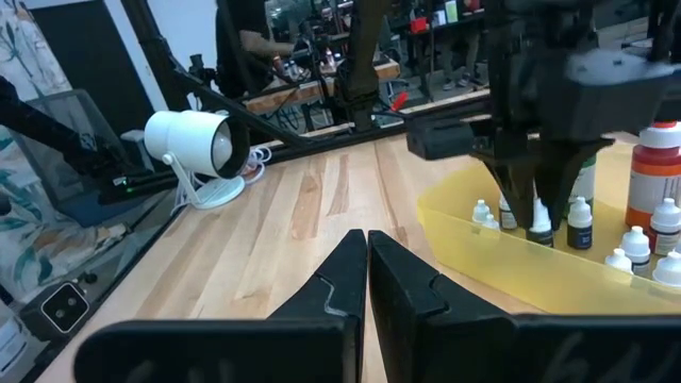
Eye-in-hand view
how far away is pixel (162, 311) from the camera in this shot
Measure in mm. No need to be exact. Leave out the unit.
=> 385
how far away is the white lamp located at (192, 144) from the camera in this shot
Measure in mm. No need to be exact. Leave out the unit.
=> 551
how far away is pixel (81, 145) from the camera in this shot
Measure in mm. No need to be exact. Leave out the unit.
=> 735
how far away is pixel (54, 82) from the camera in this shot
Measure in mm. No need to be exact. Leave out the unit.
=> 2509
